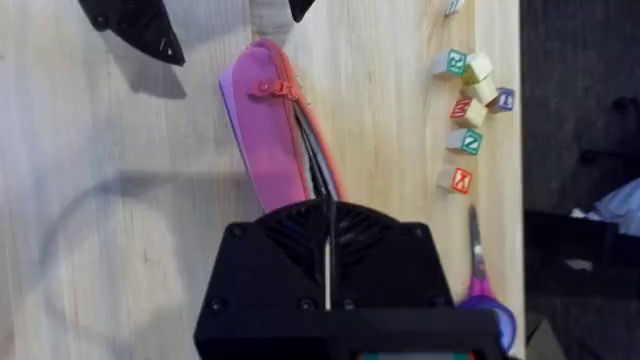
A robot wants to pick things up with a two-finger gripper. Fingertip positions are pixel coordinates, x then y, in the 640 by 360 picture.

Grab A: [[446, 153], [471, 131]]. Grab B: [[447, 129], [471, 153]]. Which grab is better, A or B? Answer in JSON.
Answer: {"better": "B", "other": "blocked"}

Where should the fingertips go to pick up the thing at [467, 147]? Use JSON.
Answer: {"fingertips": [[441, 141], [469, 158]]}

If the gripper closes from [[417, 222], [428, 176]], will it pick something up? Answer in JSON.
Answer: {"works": false, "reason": "misses"}

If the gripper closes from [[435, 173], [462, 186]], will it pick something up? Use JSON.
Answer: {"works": true}

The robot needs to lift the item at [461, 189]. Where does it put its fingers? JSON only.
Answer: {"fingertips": [[437, 152], [460, 203]]}

